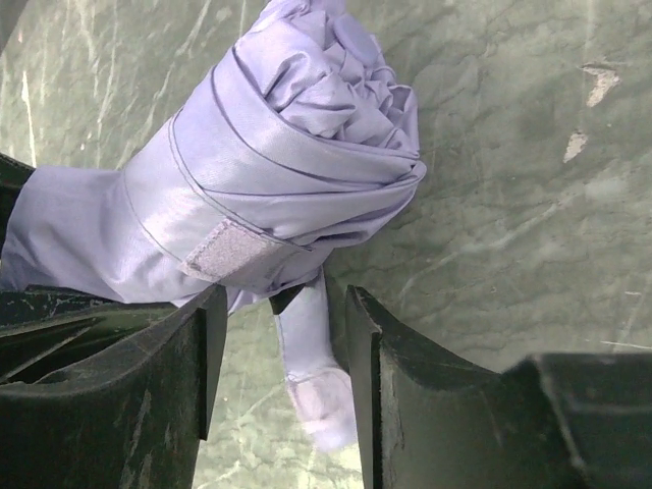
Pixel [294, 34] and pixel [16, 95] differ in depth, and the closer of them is pixel [294, 34].
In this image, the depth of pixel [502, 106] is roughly 12.4 centimeters.
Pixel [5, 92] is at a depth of 31.5 centimeters.
